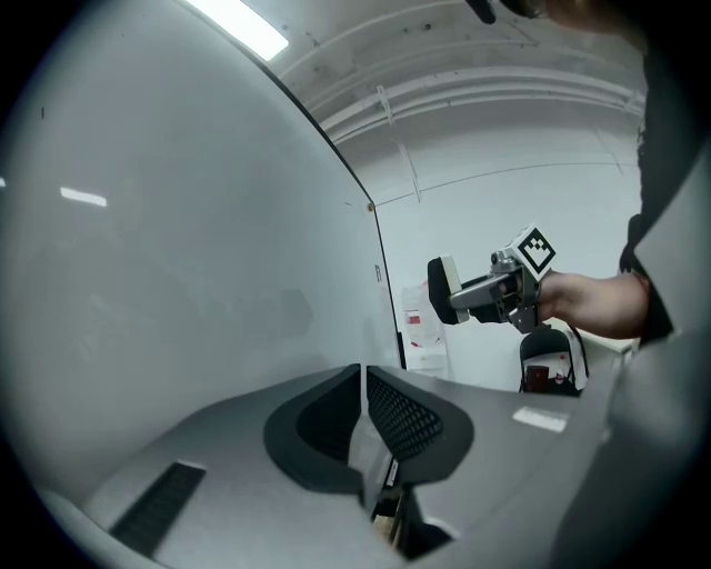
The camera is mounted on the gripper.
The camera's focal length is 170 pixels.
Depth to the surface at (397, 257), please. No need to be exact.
About 147 centimetres
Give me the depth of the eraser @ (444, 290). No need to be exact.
About 24 centimetres
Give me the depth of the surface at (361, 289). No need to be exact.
About 38 centimetres
